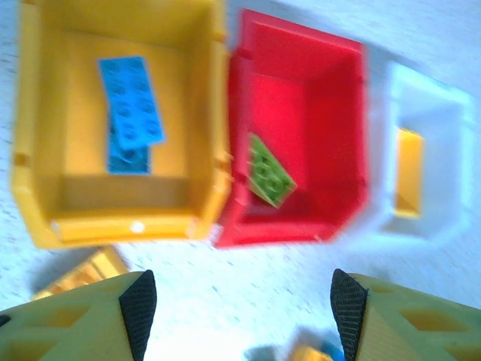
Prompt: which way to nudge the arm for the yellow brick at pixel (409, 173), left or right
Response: right

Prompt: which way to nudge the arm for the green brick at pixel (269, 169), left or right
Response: right

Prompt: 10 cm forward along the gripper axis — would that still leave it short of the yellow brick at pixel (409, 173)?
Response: yes

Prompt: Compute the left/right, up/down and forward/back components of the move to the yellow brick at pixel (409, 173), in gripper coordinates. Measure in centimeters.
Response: 19.5 cm right, 7.6 cm down, 24.6 cm forward

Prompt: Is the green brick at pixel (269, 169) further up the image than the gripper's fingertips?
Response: yes

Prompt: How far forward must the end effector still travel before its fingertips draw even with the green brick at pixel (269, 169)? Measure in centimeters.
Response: 17.8 cm

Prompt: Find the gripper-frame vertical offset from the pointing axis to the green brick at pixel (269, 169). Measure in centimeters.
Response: 4.1 cm down

